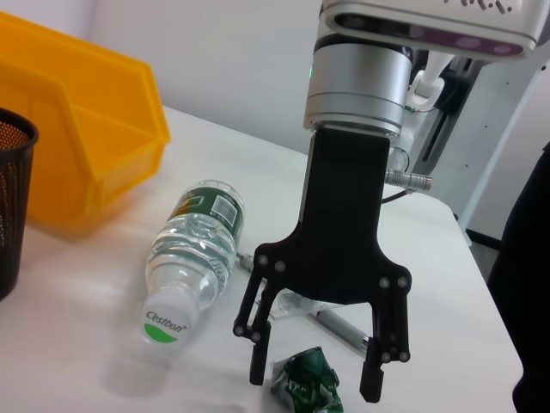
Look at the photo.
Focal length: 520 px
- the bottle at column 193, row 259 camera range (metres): 0.343
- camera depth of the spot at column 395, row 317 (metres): 0.269
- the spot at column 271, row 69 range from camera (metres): 0.810
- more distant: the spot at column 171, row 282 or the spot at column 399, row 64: spot at column 171, row 282
